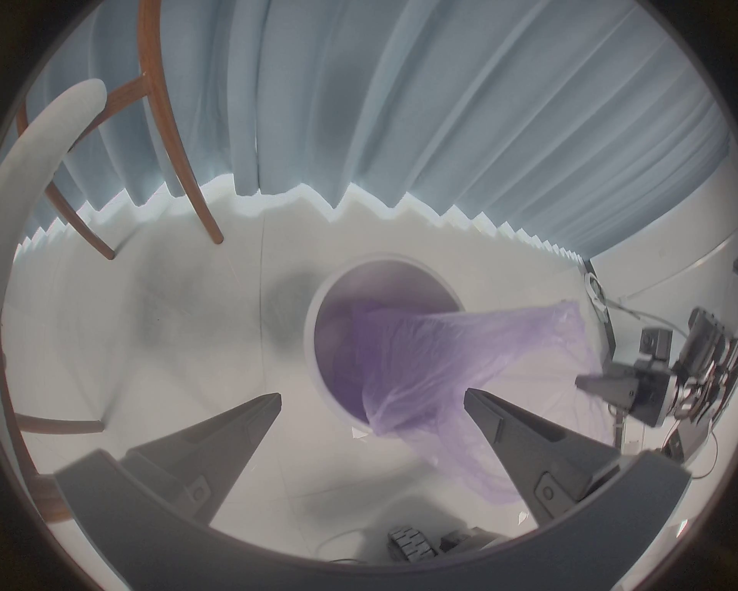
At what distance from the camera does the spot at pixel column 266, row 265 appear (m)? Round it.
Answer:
0.43 m
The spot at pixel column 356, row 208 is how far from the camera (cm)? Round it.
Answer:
59 cm
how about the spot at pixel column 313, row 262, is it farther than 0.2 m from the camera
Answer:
yes
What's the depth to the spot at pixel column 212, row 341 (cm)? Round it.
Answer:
34 cm
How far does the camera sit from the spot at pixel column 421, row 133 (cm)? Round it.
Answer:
38 cm
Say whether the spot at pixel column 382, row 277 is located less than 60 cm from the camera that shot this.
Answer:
yes
